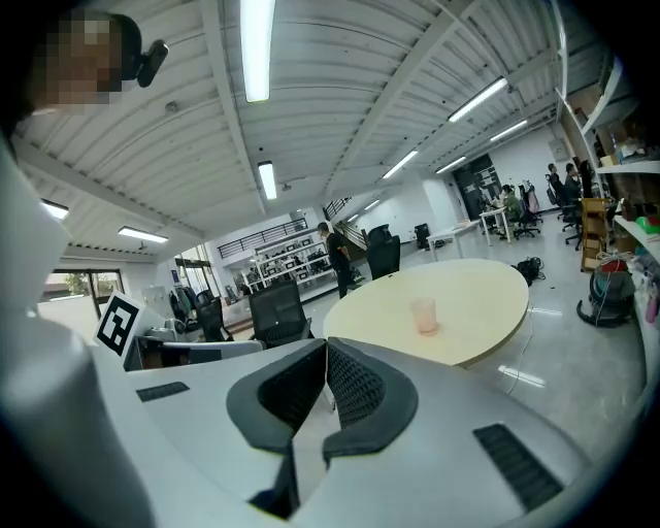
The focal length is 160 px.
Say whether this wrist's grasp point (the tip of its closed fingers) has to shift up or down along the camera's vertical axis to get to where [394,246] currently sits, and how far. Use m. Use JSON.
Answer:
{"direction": "up", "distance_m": 0.197}

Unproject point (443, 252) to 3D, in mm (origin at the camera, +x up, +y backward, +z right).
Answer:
(254, -3870, 3379)

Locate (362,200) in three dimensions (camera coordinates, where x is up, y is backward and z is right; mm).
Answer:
(1991, -4888, 1190)

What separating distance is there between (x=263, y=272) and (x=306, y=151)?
3.011m

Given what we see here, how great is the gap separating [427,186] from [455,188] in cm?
151.0

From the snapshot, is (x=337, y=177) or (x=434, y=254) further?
(x=337, y=177)

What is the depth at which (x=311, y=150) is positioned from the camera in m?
2.492

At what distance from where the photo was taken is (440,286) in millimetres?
693

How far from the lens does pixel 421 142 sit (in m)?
2.990

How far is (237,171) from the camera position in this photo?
2244 millimetres

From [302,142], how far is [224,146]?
1236 millimetres

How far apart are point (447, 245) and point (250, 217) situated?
20.109 ft

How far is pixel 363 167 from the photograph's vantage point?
11.789ft

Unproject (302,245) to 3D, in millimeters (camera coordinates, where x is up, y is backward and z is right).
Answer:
(402, -4130, -632)

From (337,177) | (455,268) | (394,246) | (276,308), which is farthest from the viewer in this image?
(337,177)

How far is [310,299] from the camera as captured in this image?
421.5 cm

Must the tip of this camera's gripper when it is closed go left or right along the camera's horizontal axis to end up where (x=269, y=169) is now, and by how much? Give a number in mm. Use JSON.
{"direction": "left", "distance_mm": 838}

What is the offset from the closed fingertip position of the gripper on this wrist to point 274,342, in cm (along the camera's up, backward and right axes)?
(-62.3, -106.3, -41.7)

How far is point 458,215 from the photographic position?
4.490 meters

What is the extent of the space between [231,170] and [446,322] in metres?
3.134

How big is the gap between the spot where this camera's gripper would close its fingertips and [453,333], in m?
0.500

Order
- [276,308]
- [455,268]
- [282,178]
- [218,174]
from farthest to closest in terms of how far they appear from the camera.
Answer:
[282,178] > [218,174] > [276,308] > [455,268]

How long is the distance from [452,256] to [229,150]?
4.941 meters

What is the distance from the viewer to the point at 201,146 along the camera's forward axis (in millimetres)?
1428

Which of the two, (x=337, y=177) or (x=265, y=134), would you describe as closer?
(x=265, y=134)

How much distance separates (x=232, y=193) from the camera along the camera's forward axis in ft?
9.018

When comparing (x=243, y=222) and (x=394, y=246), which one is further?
(x=243, y=222)
